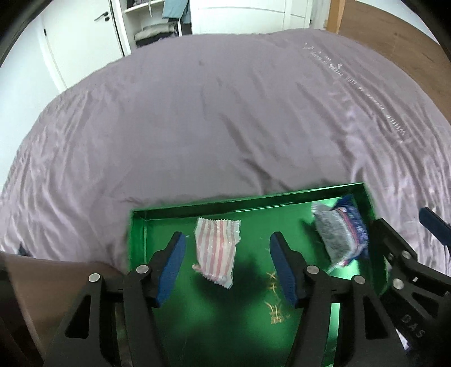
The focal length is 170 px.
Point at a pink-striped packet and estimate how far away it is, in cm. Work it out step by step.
Location: (216, 250)
Edge pixels: (196, 252), (235, 254)
Apparent size = √((235 - 196)² + (254 - 252)²) = 39 px
Real size ≈ 4.0 cm
Distance from the camera = focal length × real size / apparent size = 170 × 4.0 / 39 = 17.4 cm
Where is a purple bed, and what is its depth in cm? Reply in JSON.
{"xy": [211, 121], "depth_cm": 25.3}
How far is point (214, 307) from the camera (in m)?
0.15
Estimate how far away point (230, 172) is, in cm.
21.6
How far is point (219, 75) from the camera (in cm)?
32.7
